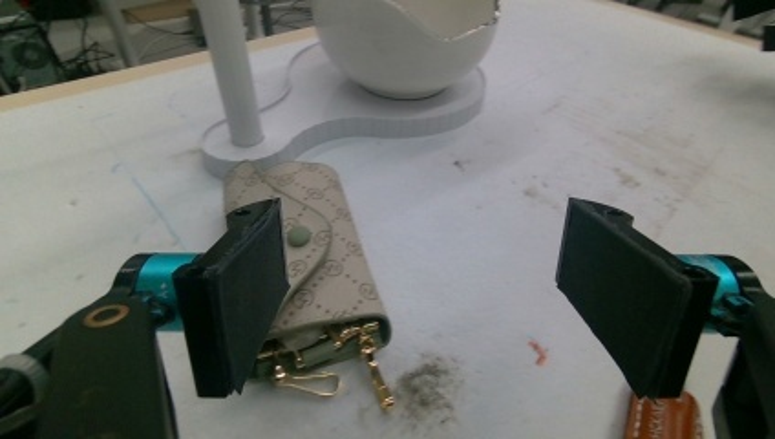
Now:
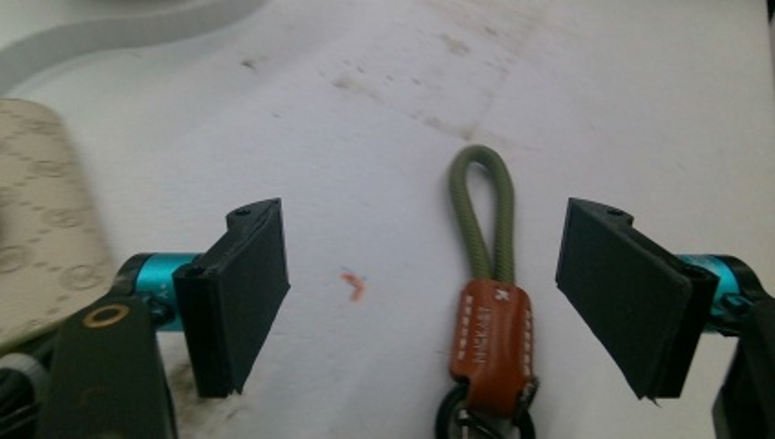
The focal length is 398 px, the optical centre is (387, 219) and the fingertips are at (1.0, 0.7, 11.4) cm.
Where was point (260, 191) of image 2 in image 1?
[466, 262]
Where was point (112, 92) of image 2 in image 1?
[363, 167]
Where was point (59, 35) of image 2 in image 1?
[338, 123]
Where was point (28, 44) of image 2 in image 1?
[319, 127]
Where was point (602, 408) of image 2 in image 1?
out of view
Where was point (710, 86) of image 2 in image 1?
out of view
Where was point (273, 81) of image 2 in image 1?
[476, 180]
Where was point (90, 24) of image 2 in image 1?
[358, 119]
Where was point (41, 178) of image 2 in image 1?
[341, 220]
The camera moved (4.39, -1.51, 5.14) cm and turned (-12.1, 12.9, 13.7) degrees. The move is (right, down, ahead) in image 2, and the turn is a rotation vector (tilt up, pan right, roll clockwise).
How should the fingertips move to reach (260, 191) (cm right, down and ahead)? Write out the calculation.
Match in image 1: (466, 262)
Lens distortion: small
Corrected for the turn = (466, 262) rotated by (12.1, -12.9, -13.7) degrees = (374, 169)
Shift in x = 374 - 260 = 114 px
Pixels from centre = 374 - 387 = -13 px
Depth = (focal length * move right - pixels from centre * move ahead) / shift = (398 * 4.39 - (-13) * 5.14) / 114 = (1747.22 - (-66.82)) / 114 = 1814.04 / 114 = 15.9 cm
Right of the camera = (x - centre x) * depth / focal length = (260 - 387) * 15.9 / 398 = -5.1 cm
Down from the camera = (y - centre y) * depth / focal length = (191 - 219) * 15.9 / 398 = -1.1 cm
From the fingertips = (right, down, depth) - fingertips = (-5.1, -1.1, 15.9) - (1.0, 0.7, 11.4) = (-6.1, -1.8, 4.5) cm
Between the fingers? no
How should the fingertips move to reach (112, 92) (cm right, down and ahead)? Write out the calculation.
Match in image 1: (363, 167)
Lens distortion: small
Corrected for the turn = (363, 167) rotated by (12.1, -12.9, -13.7) degrees = (243, 93)
Shift in x = 243 - 112 = 131 px
Pixels from centre = 243 - 387 = -144 px
Depth = (focal length * move right - pixels from centre * move ahead) / shift = (398 * 4.39 - (-144) * 5.14) / 131 = (1747.22 - (-740.16)) / 131 = 2487.38 / 131 = 19.0 cm
Right of the camera ≈ -13.3 cm
Down from the camera ≈ -6.1 cm
From the fingertips = (right, down, depth) - fingertips = (-13.3, -6.1, 19.0) - (1.0, 0.7, 11.4) = (-14.3, -6.8, 7.6) cm
Between the fingers? no
